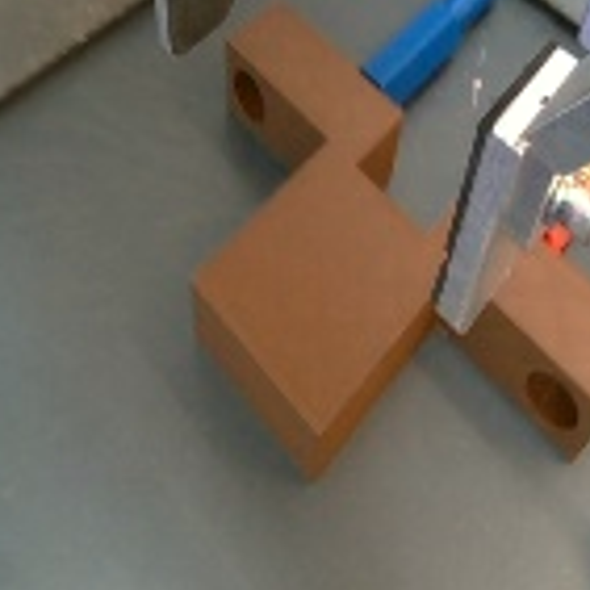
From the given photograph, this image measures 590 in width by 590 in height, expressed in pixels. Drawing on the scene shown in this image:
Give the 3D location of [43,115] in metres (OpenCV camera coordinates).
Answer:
(-0.112, -0.060, 0.286)

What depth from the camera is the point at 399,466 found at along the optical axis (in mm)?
228

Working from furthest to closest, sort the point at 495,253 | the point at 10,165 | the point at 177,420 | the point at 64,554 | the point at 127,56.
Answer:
the point at 127,56 > the point at 10,165 > the point at 177,420 > the point at 64,554 > the point at 495,253

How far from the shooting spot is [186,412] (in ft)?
0.759

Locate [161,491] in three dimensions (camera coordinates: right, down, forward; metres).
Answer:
(-0.045, 0.049, 0.219)

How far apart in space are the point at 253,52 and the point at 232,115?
0.102 ft

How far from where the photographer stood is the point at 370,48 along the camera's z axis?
0.317 metres

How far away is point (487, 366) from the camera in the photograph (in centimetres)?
24.2

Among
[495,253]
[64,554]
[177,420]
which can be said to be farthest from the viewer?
[177,420]

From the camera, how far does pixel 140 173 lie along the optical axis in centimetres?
27.6

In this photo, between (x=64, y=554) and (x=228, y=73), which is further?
(x=228, y=73)

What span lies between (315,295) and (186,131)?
0.336 ft

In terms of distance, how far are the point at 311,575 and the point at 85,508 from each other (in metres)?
0.076

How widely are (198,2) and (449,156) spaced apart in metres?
0.157

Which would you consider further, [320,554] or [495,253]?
[320,554]

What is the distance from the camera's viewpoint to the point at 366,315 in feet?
0.712

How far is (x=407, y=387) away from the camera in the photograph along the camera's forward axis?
241 millimetres

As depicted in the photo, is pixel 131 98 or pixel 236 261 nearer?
pixel 236 261

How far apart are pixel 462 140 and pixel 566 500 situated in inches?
4.96

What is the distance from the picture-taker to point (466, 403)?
9.45 inches

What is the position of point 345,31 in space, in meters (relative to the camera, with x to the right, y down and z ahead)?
(0.025, -0.098, 0.321)

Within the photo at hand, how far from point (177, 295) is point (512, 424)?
0.422 feet

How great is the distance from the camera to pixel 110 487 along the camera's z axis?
21.8 centimetres
